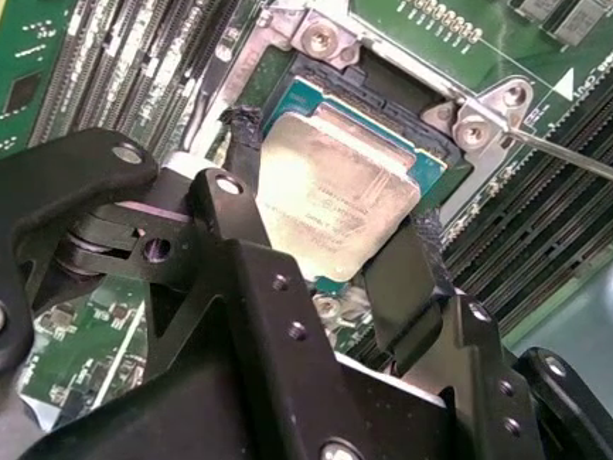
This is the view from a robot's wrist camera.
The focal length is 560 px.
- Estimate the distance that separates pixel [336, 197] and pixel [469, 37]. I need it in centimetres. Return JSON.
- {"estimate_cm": 5.0}
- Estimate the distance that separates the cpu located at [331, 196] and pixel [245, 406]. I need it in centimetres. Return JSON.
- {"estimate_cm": 8.2}
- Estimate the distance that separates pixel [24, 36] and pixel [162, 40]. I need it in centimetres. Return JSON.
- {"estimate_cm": 3.2}
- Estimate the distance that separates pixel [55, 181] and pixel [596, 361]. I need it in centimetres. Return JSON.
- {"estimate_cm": 15.5}
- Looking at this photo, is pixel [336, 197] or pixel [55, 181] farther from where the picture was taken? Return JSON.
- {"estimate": "pixel [336, 197]"}
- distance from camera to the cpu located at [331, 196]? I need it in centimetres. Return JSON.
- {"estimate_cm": 14.6}
